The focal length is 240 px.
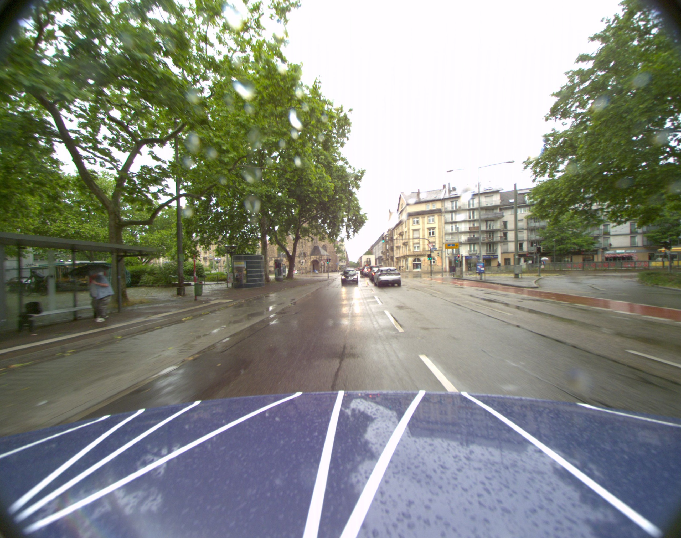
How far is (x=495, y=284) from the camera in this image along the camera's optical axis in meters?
17.9

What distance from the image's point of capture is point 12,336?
258 inches

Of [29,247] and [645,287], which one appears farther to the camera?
[645,287]

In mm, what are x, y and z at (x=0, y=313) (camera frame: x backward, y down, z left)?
(-5329, 936, 7597)

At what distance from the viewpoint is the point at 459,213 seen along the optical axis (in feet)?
196

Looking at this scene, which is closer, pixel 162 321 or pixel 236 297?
pixel 162 321

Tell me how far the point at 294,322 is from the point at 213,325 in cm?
272

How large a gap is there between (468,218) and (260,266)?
55791 mm

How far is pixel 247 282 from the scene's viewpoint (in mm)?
18713

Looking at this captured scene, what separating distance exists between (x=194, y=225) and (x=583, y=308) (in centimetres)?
2448

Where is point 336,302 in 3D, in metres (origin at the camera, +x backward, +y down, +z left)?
(-12.32, 1.57, 0.26)

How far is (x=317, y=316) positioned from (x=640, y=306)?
38.7 ft

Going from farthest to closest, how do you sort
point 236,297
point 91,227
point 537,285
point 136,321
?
point 91,227 → point 537,285 → point 236,297 → point 136,321

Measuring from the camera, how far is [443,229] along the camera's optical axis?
61106 mm

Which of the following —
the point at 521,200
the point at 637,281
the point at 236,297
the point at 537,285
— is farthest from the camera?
the point at 521,200

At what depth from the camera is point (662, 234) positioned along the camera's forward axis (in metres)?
42.9

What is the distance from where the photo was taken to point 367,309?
9730 mm

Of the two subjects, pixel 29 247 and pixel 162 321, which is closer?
pixel 29 247

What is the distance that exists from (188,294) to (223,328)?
11582mm

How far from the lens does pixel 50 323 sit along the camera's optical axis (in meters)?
8.20

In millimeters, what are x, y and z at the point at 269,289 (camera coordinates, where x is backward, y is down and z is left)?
(-20218, 1509, 6126)

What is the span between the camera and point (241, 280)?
18548 mm

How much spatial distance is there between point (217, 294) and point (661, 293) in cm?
2754
